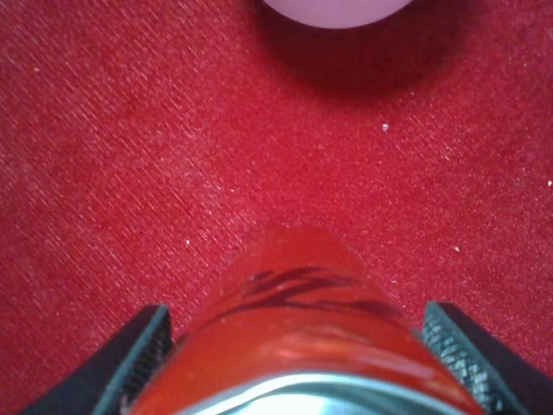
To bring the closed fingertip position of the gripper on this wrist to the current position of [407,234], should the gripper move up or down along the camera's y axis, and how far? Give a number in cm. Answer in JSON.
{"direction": "up", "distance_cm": 2.2}

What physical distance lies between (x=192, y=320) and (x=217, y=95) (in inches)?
3.37

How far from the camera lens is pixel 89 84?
7.85 inches

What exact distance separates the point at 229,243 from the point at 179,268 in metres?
0.02

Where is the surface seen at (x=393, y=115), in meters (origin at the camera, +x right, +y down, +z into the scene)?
(0.044, -0.036, 0.195)

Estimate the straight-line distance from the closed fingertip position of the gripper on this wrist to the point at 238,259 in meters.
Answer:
0.08

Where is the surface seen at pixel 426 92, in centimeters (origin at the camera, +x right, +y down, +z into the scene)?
(5.6, -4.4, 19.4)

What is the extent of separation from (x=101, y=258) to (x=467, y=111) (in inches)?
5.88

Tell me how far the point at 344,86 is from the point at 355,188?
0.124 ft

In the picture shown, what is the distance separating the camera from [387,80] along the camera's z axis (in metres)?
0.19

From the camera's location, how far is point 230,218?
20.0 cm

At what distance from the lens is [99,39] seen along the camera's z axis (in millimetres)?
198

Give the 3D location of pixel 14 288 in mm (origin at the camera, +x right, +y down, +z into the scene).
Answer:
(-102, 30, 206)

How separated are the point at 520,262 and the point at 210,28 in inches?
5.70

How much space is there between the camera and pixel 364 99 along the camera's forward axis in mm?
195

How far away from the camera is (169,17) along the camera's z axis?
7.74 inches

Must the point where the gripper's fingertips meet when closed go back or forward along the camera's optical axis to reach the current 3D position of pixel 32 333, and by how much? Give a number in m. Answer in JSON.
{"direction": "back", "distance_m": 0.021}

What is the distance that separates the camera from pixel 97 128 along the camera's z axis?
200mm

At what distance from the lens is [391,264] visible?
19.8 cm

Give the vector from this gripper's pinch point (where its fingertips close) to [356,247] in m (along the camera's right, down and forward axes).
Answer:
(0.026, -0.017, 0.078)

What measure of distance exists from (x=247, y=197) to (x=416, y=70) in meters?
0.08

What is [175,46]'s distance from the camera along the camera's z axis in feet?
0.65
